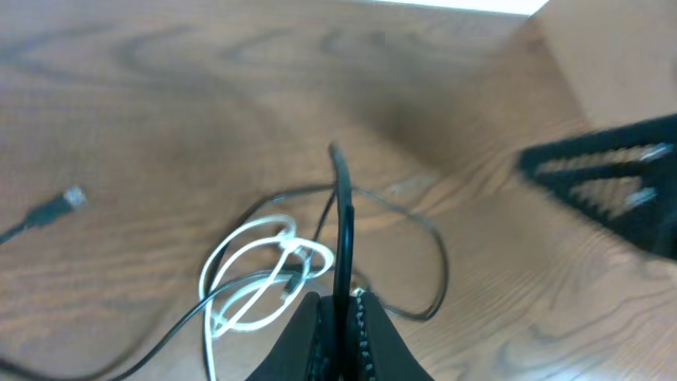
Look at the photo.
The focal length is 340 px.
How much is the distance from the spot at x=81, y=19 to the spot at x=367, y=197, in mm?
Approximately 351 mm.

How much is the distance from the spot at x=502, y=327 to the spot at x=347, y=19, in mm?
Approximately 475 mm.

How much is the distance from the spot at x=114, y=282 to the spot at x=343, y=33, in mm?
Approximately 414 mm.

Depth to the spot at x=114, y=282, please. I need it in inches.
I'd estimate 11.1 in.

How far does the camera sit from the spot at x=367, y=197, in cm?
Depth: 41.5 cm.

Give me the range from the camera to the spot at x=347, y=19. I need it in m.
0.505 m from the camera.

